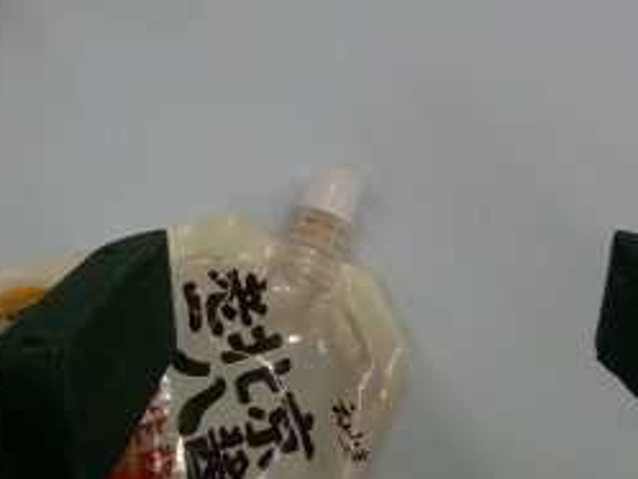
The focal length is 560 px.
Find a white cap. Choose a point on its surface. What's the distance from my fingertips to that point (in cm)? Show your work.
Where the fingertips would meet: pixel (383, 257), depth ≈ 11.2 cm
White cap: pixel (331, 195), depth ≈ 17.1 cm
Ahead = object depth − fingertip depth = 17.1 − 11.2 = 5.9 cm
Right of the fingertips ≈ -1.1 cm
Down from the fingertips ≈ -1.5 cm
Straight-line distance = √(ahead² + right² + down²) = √(5.9² + (-1.1)² + (-1.5)²) = 6.2 cm
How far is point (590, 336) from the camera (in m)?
0.179
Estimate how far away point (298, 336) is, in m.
0.163
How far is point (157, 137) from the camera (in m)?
0.197
